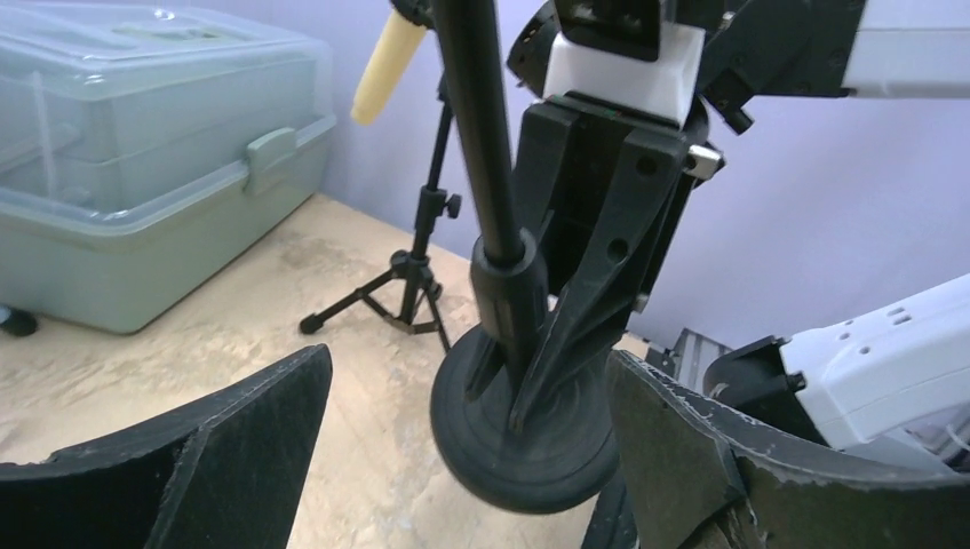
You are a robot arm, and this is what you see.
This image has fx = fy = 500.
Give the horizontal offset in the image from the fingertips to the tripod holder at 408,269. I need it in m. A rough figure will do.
Close to 0.07 m left.
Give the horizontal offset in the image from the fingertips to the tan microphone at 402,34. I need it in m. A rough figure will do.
Close to 0.07 m left.
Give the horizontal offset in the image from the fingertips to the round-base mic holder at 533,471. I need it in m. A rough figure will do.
Close to 0.03 m right.
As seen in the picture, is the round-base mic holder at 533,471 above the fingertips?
No.
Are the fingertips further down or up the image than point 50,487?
The fingertips are further up in the image.
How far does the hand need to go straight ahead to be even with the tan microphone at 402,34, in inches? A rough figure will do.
Approximately 14 in.
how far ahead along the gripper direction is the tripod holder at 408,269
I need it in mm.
Something like 227 mm.
